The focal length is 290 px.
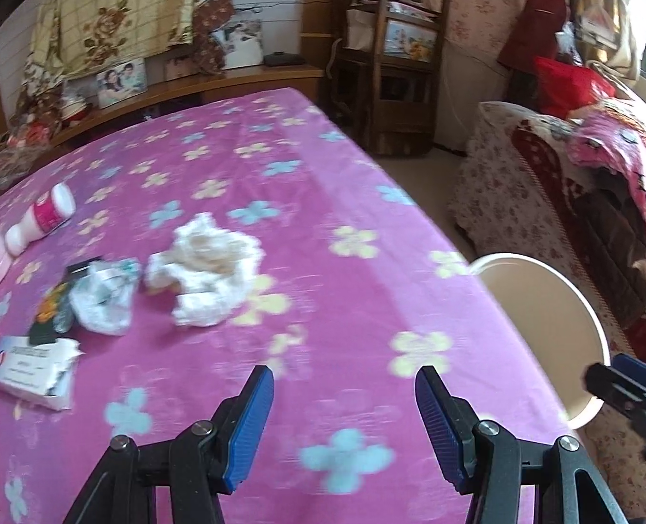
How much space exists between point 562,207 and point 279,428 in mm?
695

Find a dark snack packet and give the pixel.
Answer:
[53, 313]

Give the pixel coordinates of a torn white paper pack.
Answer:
(34, 372)

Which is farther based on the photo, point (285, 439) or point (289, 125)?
point (289, 125)

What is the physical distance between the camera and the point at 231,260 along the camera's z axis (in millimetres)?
185

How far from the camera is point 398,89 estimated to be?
1.258 metres

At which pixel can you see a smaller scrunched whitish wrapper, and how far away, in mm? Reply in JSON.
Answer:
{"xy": [103, 299], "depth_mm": 161}

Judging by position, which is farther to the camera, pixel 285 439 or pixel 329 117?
pixel 329 117

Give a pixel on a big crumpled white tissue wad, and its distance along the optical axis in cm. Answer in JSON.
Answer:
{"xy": [207, 268], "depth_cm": 18.6}

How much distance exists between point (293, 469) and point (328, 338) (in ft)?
0.267

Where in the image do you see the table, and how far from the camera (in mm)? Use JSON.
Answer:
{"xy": [296, 170], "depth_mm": 318}

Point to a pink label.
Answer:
(41, 220)

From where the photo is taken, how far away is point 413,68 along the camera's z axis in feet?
3.643

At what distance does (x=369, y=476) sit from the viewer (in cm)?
11.7

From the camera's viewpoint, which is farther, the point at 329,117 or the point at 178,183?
the point at 329,117

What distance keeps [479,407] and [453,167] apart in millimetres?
1452

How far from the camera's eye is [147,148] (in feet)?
1.290

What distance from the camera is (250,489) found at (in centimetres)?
11.0

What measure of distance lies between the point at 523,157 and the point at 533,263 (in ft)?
1.144

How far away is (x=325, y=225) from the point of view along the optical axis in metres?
0.250

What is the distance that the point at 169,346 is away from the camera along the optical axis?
164 mm

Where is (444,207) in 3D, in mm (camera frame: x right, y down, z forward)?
(468, -222, 1065)

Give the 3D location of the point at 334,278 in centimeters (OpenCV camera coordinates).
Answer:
(0.8, 1.2, 20.9)
